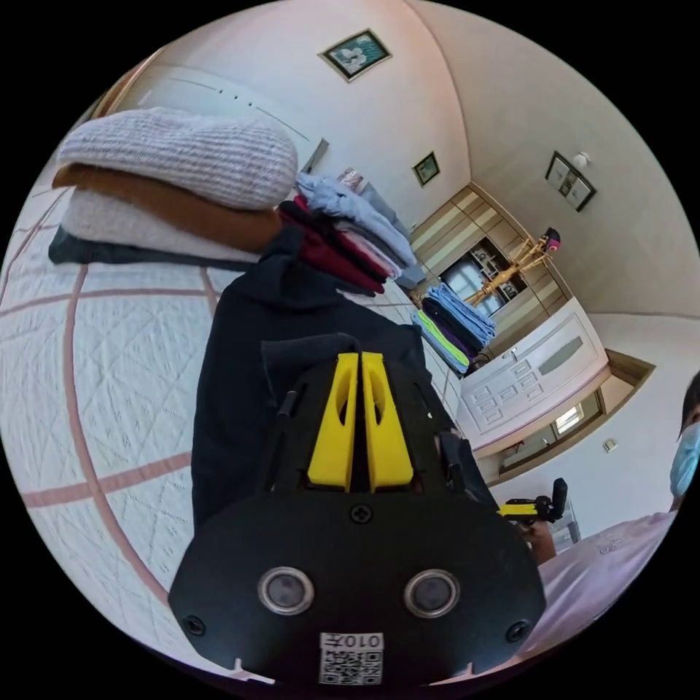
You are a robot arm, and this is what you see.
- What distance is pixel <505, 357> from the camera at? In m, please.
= 2.432
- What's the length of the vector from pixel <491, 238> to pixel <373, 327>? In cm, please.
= 480.8
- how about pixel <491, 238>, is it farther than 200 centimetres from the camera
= Yes
